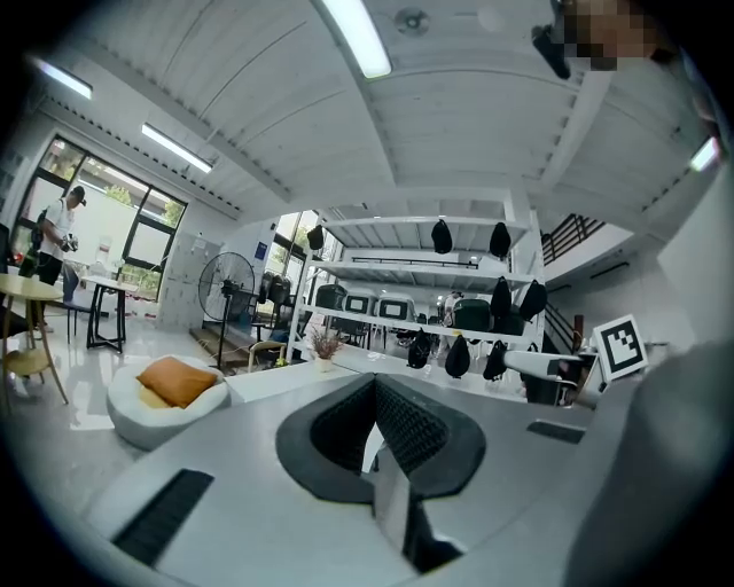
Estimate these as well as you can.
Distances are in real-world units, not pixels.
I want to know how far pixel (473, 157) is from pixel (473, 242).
Approx. 3.2 feet.

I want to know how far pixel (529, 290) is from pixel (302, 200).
Approx. 10.0 feet.

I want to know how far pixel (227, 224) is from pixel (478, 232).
Approx. 15.2 feet.

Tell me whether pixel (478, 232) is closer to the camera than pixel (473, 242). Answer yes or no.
Yes.

